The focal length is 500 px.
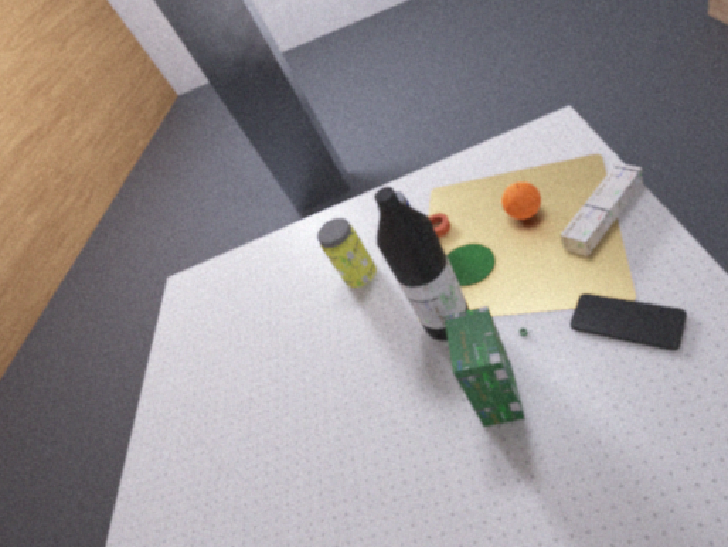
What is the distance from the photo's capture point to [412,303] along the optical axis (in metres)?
0.82

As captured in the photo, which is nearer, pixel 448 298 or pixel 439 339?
pixel 448 298

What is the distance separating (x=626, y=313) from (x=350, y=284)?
1.644 ft

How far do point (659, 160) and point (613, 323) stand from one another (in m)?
1.30

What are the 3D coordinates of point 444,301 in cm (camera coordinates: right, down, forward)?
(12.8, 4.3, 80.0)

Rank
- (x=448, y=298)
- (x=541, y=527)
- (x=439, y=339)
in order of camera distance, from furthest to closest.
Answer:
1. (x=439, y=339)
2. (x=448, y=298)
3. (x=541, y=527)

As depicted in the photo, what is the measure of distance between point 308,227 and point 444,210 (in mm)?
354

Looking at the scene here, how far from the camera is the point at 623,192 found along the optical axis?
0.88 m

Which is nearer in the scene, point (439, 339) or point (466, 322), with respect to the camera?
point (466, 322)

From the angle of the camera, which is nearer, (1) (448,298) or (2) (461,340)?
(2) (461,340)

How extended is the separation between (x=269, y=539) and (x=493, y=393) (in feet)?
1.36

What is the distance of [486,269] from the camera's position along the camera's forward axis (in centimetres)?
93.2

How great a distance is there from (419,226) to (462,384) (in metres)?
0.22

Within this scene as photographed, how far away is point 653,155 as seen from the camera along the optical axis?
1.80 meters

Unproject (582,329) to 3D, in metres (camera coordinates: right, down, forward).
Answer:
(0.337, 0.085, 0.780)

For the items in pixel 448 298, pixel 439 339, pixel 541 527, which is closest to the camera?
pixel 541 527

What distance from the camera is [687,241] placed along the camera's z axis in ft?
2.67

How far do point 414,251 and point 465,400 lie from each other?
258 mm

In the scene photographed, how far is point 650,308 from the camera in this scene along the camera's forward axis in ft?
2.49

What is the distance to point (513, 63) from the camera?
2.55 meters

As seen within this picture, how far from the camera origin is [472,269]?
94.6cm

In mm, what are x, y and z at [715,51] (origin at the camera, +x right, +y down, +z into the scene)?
(1414, -890, 2010)

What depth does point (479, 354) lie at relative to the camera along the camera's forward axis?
645 mm
